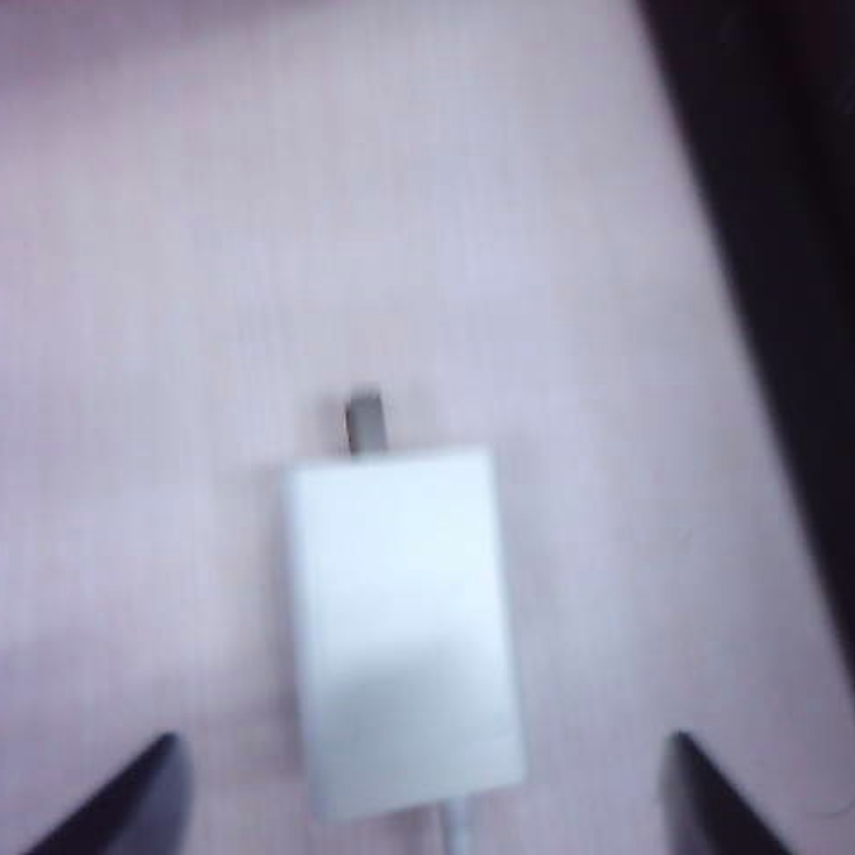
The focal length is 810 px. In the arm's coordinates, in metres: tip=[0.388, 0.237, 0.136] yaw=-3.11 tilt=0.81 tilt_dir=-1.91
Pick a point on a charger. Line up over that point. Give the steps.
Charger: pixel (401, 624)
Where the gripper would land: (342, 680)
Offset right in the picture: about 0.010 m
Offset up in the picture: about 0.011 m
Picture right, in the arm's axes = (cos(yaw), sin(yaw)) = (cos(-3.11), sin(-3.11)) = (-1.000, -0.032)
Picture up, in the arm's axes = (-sin(yaw), cos(yaw)) = (0.032, -1.000)
Move = offset right * picture right + offset up * picture up = 0.010 * (-1.000, -0.032) + 0.011 * (0.032, -1.000) = (-0.010, -0.011) m
New position = tip + move = (0.388, 0.237) + (-0.010, -0.011) = (0.378, 0.226) m
Length of the move = sqrt((-0.010)^2 + (-0.011)^2) = 0.015 m
Lined up before the move (within 0.02 m)? 0.015 < 0.02, so yes
